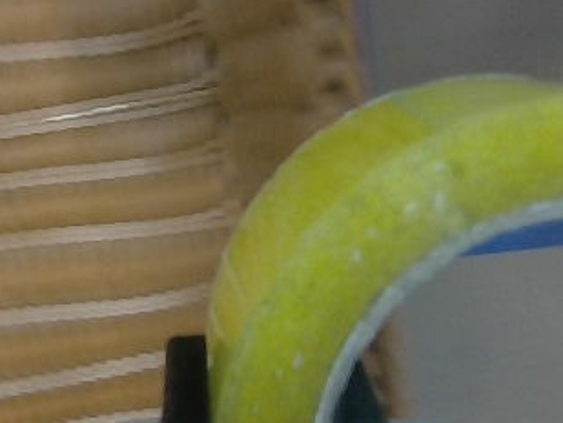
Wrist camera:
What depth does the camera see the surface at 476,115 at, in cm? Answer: 12.7
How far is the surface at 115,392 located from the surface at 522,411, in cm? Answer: 15.6
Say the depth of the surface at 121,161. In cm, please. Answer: 28.4
